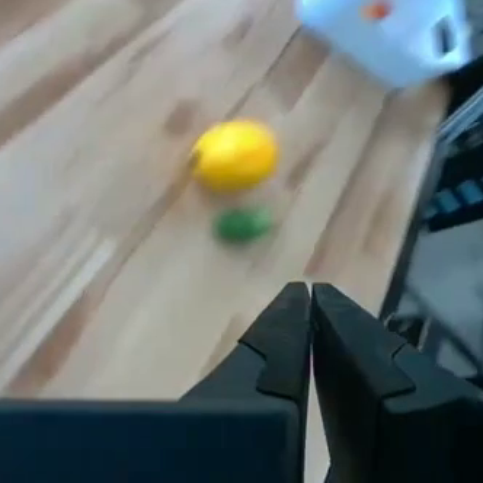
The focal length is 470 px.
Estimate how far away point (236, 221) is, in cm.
34.2
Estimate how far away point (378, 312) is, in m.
0.443
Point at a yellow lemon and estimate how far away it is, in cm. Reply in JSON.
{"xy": [236, 150], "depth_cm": 32.5}
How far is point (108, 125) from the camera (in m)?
0.316
